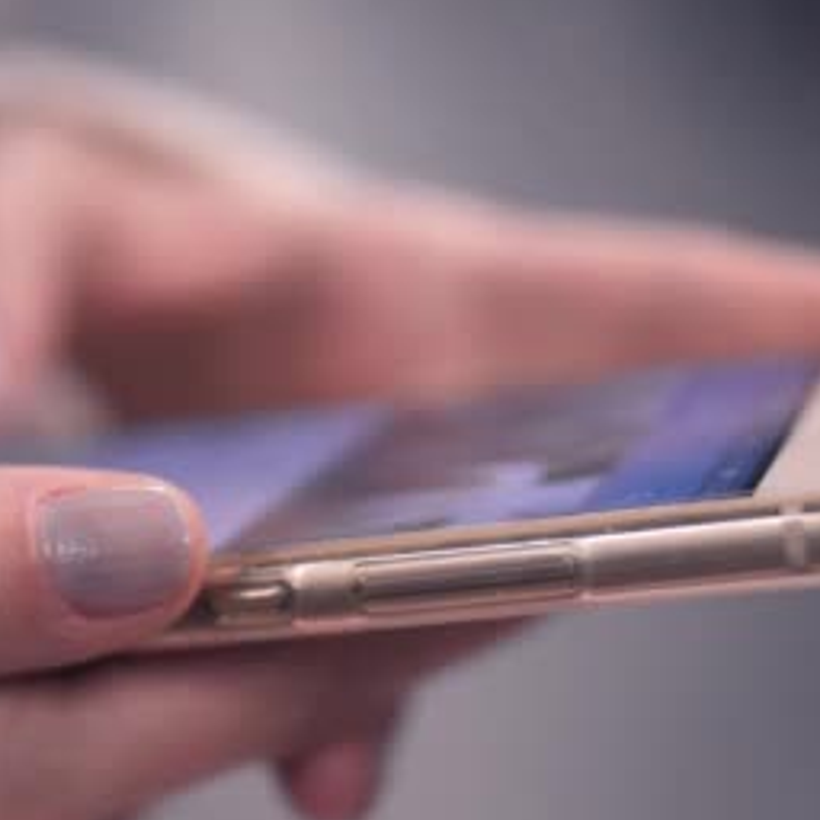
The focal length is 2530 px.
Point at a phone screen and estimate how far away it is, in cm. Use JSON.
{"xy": [472, 456], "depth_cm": 27.1}
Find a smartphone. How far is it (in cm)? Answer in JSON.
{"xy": [565, 494], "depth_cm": 23.4}
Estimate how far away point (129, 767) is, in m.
0.242
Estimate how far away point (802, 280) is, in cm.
32.7
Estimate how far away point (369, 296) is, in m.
0.361
